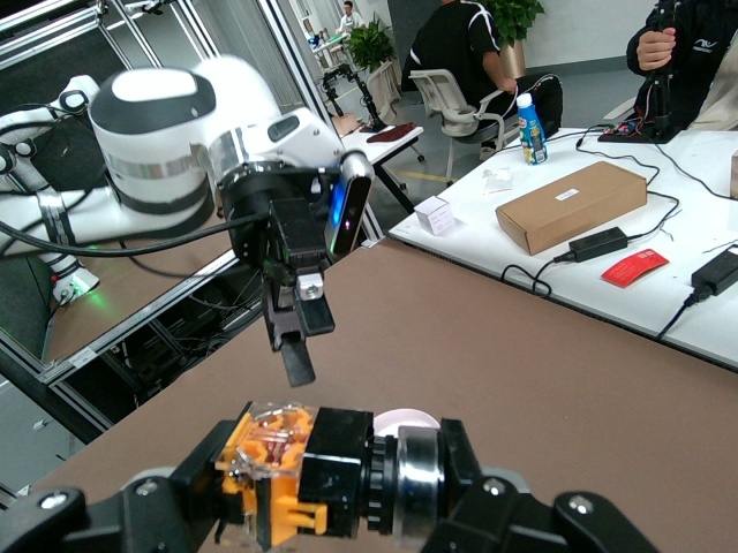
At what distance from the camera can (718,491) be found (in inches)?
21.25

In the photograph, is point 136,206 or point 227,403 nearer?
point 136,206

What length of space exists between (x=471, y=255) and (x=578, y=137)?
2.076ft

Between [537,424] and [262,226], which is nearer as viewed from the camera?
[262,226]

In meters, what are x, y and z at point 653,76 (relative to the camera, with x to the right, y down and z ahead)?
(0.768, -0.551, 1.206)

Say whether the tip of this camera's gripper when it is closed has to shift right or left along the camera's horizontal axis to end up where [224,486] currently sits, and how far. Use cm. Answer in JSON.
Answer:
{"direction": "left", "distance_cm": 3.3}

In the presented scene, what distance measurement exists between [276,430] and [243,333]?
1201 mm

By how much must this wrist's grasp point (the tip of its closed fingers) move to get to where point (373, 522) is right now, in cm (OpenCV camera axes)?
(1.1, 1.1, -3.5)

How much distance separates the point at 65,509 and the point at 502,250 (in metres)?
1.090

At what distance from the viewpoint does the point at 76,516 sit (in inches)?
3.95

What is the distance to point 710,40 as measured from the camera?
1.179 m

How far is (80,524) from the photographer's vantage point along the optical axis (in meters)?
0.100

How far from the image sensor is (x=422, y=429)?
144mm

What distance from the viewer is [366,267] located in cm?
130.2

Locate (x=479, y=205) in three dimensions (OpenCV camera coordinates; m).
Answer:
(0.320, -0.217, 1.333)

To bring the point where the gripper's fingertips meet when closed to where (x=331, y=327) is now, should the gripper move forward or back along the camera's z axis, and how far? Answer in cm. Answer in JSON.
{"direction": "forward", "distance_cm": 15.3}

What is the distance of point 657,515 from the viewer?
54.4cm

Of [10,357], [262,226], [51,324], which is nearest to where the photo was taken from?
[262,226]

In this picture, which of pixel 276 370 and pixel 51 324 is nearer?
pixel 276 370

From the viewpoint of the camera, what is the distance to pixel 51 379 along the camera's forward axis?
167.0 centimetres

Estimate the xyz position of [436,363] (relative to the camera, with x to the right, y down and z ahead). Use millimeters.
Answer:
(129, 171, 894)

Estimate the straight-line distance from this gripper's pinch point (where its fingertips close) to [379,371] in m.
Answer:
0.790

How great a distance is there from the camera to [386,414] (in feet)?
2.707

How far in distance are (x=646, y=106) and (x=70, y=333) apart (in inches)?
89.01

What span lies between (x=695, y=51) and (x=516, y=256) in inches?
31.03

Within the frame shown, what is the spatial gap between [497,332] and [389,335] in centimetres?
24.9

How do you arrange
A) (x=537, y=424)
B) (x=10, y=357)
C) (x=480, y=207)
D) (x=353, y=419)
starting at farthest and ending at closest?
(x=10, y=357) → (x=480, y=207) → (x=537, y=424) → (x=353, y=419)
